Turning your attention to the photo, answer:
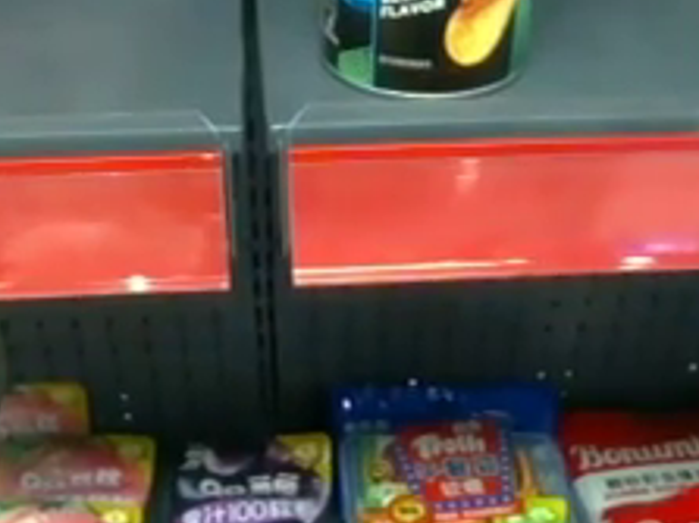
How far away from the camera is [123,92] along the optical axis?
320 millimetres

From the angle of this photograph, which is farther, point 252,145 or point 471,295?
point 471,295

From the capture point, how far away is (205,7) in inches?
14.85

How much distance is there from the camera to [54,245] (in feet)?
0.971

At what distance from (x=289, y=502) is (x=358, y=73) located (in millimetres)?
428

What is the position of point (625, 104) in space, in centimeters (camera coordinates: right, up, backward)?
(8.1, 4.4, -30.7)

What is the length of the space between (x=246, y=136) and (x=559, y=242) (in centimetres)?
9.8

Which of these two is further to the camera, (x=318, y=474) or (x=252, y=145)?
(x=318, y=474)

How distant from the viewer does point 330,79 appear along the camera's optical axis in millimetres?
330

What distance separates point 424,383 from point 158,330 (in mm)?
202

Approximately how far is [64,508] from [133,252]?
0.430 metres

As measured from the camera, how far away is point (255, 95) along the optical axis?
0.331 m

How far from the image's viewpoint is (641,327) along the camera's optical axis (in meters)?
0.763

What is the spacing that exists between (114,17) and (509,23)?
0.143 metres

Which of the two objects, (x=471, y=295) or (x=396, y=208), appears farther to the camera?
(x=471, y=295)

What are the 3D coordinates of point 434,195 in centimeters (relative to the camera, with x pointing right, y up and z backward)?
(2.5, 1.8, -30.0)

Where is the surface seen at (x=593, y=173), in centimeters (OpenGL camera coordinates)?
(7.1, 2.4, -30.2)

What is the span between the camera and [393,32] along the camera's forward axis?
31.1 cm

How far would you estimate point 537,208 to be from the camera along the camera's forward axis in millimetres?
302

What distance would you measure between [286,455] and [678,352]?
31.2cm

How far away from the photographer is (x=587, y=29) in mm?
354
